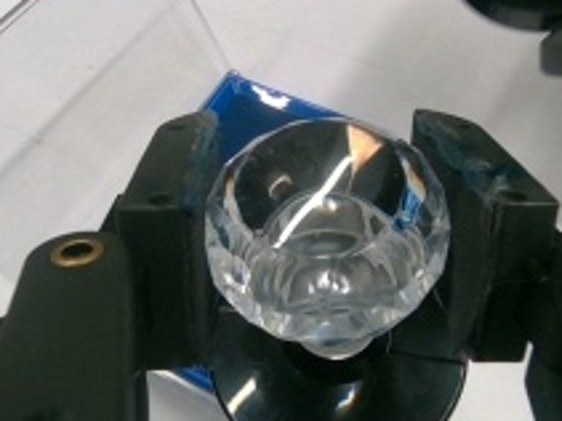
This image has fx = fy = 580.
Question: depth of the stamp at 326,230
(Unit: centimetres) A rough figure will do. Tell me briefly.
Answer: I'd say 10cm.

Question: depth of pixel 363,291
(Unit: centimetres) A rough figure will do. Tell me briefly.
Answer: I'd say 9cm.

Question: depth of pixel 302,86
(Unit: centimetres) A rough figure will do. Tell me briefly.
Answer: I'd say 29cm.

Question: depth of pixel 43,257
(Unit: centimetres) A rough figure will do. Tell me briefly.
Answer: I'd say 8cm.

